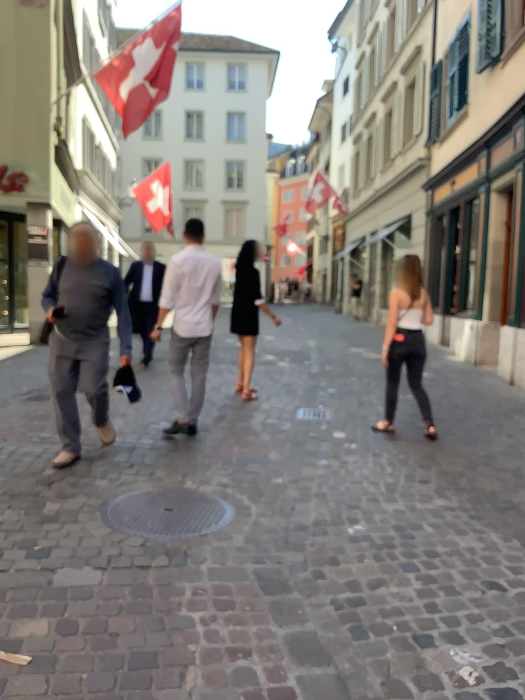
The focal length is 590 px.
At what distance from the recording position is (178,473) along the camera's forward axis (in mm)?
3930

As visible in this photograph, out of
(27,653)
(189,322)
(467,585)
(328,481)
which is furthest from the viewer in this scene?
(189,322)

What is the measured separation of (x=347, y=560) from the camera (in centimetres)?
278

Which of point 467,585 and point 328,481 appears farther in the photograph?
point 328,481

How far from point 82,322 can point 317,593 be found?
7.91 feet

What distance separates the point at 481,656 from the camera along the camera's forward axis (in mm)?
2098

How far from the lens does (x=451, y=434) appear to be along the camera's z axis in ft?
16.3

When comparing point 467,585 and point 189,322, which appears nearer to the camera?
point 467,585

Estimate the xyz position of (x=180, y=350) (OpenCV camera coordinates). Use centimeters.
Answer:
(-68, 2, 478)

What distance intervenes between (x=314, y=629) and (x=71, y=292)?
2.69m

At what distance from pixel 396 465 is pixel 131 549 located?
2.12 m

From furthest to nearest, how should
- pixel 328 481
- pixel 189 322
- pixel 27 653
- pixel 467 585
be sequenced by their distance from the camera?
pixel 189 322, pixel 328 481, pixel 467 585, pixel 27 653

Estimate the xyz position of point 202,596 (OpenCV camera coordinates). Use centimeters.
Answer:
(-25, 102, 242)

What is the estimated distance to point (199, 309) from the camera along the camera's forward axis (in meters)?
4.70

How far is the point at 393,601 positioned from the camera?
244 centimetres

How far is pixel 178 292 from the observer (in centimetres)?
472

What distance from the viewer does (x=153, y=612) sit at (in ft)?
7.48

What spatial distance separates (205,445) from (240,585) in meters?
2.11

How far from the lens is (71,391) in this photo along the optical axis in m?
4.01

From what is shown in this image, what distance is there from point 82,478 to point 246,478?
1.05 m

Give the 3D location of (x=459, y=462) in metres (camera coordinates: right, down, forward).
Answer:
(1.43, 0.83, 4.28)

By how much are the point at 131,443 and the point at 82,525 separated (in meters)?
1.50
